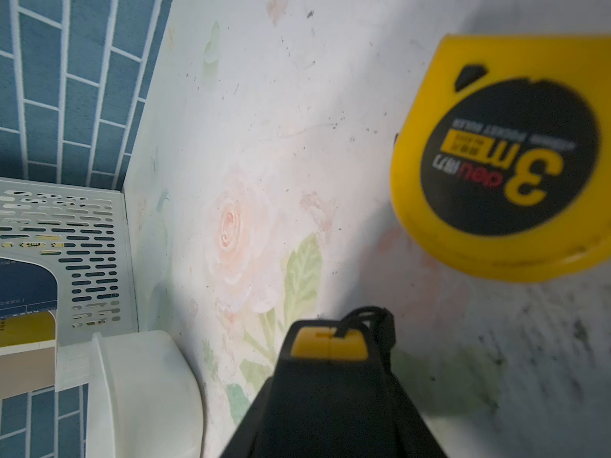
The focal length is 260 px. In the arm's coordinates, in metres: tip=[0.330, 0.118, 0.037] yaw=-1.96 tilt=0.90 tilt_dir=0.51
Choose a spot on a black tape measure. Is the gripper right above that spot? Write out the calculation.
Black tape measure: at (327, 344)
Spot straight below the gripper: (369, 361)
Gap right in the picture ≈ 0.013 m, ignoring height (the point only appears left of the landing spot because of the viewpoint)
Gap up in the picture ≈ 0.021 m
Picture right, in the arm's axes = (cos(yaw), sin(yaw)) = (cos(-1.96), sin(-1.96)) = (-0.379, -0.925)
Picture up, in the arm's axes = (-sin(yaw), cos(yaw)) = (0.925, -0.379)
Move = gap right × picture right + gap up × picture up = 0.013 × (-0.379, -0.925) + 0.021 × (0.925, -0.379) = (0.014, -0.020) m
New position = tip + move = (0.330, 0.118) + (0.014, -0.020) = (0.344, 0.098) m
Distance to move = √(0.014² + (-0.020)²) = 0.024 m
Lined up (within 0.02 m)? 0.024 ≥ 0.02, so no
